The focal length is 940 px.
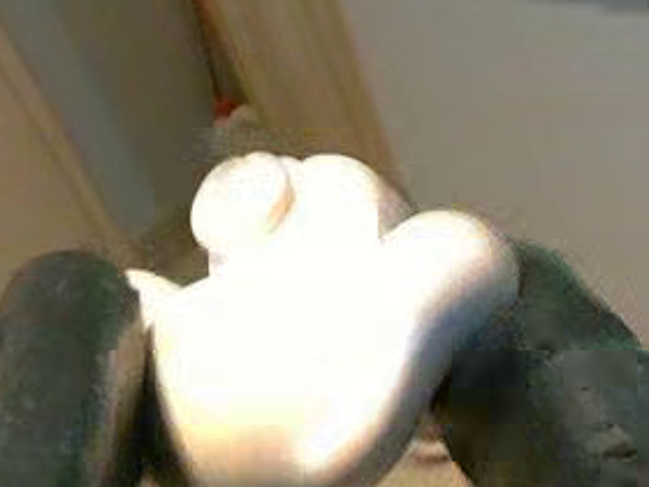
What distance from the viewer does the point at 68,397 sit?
69 mm

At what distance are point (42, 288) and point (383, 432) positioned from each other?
0.032 meters

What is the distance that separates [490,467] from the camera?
84mm

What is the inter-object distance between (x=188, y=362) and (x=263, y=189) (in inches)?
0.69

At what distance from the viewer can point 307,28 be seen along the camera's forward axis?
1.103 meters

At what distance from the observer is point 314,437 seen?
0.079 m

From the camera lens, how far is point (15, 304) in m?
0.081

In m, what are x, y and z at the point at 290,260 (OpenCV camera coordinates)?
(-0.003, 0.002, 0.086)

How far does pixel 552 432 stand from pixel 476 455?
1.4 cm

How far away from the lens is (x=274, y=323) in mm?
83

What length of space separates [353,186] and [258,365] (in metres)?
0.021

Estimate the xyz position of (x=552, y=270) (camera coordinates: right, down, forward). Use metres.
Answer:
(0.020, 0.002, 0.088)

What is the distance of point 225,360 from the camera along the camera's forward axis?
0.270ft

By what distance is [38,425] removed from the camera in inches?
2.59

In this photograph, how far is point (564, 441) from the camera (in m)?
0.072

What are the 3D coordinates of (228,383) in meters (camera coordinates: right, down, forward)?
(-0.009, 0.012, 0.082)

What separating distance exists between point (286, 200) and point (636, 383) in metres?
0.034
